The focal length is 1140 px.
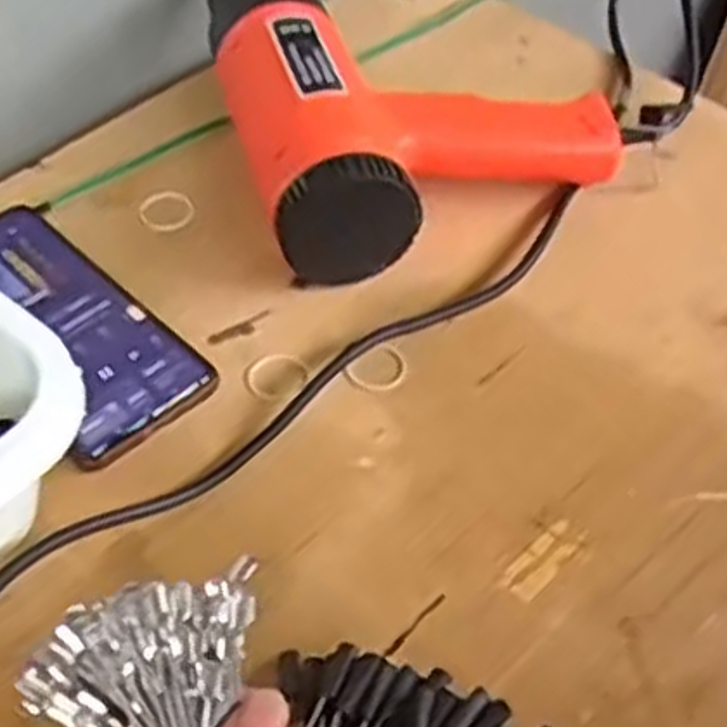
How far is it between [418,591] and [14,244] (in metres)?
0.281

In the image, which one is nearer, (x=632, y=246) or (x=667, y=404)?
(x=667, y=404)

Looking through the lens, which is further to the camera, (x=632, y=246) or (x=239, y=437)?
(x=632, y=246)

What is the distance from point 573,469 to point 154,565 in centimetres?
18.5

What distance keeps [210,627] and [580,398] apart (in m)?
0.247

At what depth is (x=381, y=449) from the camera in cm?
50.8

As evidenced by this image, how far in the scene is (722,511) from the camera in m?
0.483

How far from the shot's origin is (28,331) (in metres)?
0.438

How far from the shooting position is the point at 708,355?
1.789ft

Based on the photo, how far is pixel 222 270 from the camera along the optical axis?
589 mm

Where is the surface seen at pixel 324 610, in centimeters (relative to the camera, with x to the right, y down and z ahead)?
(-1.6, 9.9, 45.1)

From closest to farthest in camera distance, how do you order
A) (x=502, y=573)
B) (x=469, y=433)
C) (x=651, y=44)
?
(x=502, y=573)
(x=469, y=433)
(x=651, y=44)

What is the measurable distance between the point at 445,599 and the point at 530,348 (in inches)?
5.96

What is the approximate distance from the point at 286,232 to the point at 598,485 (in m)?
0.189

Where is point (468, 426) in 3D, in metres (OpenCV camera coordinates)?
(0.047, 0.029, 0.513)

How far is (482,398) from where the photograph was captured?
526 millimetres

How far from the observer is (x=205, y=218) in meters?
0.614

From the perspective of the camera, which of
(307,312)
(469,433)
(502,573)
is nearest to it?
(502,573)

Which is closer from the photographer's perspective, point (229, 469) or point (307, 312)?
point (229, 469)

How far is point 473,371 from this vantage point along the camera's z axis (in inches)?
21.39

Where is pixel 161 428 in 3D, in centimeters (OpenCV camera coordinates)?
(-9.1, 2.9, 51.2)

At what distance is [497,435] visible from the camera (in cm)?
50.9

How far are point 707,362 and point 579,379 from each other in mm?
61
